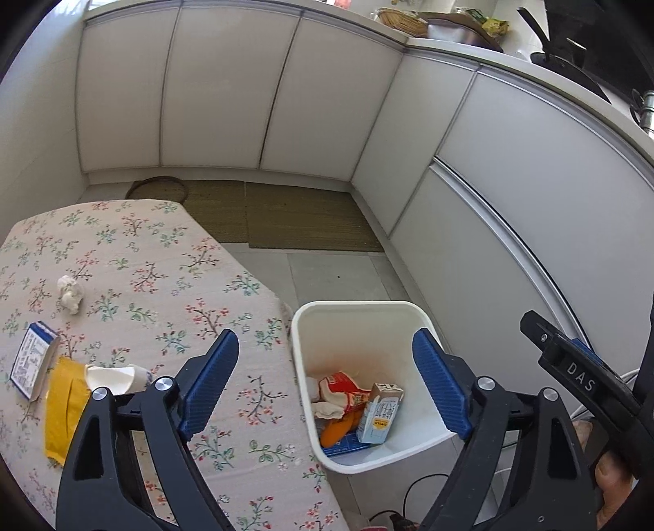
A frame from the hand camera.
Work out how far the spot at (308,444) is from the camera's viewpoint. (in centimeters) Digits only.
20.6
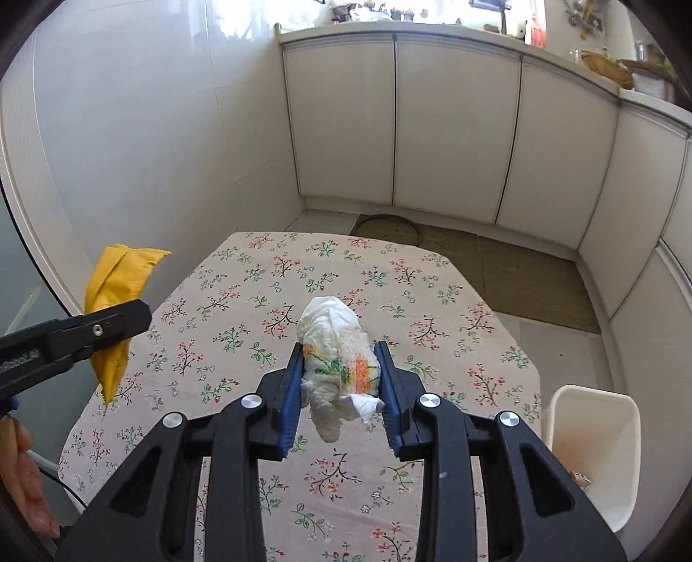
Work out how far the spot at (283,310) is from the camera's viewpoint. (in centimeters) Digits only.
37.5
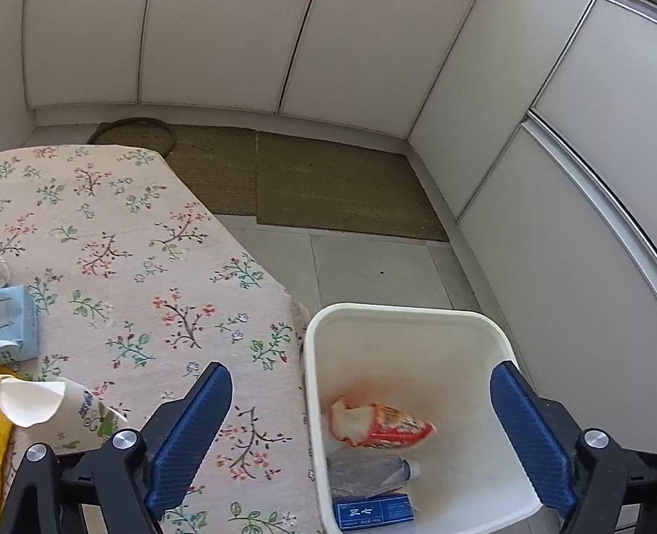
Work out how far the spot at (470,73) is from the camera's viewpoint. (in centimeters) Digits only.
72.3
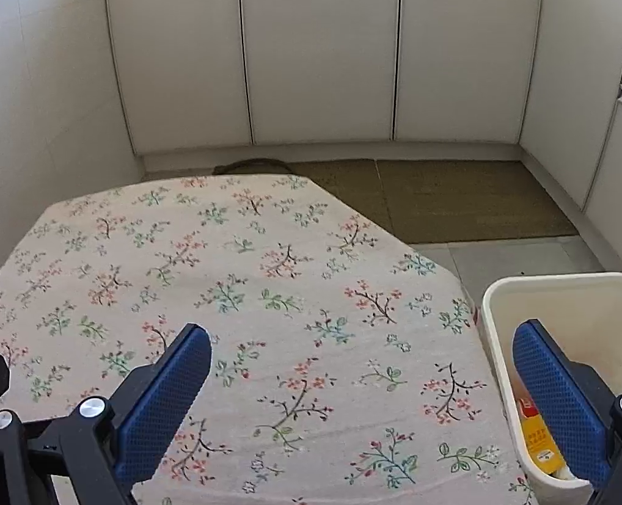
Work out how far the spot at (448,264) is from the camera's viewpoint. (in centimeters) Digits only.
74.8
